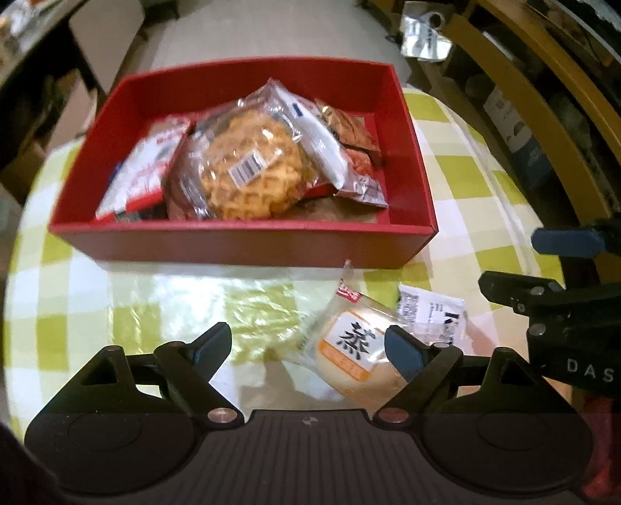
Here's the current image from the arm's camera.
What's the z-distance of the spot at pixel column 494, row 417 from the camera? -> roughly 5.1 cm
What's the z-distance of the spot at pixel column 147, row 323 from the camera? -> roughly 20.5 cm
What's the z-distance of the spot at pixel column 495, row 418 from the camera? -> roughly 5.1 cm
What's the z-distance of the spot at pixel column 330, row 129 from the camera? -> roughly 22.9 cm
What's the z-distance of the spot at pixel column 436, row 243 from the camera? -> roughly 23.5 cm
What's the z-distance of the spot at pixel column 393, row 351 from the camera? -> roughly 12.2 cm
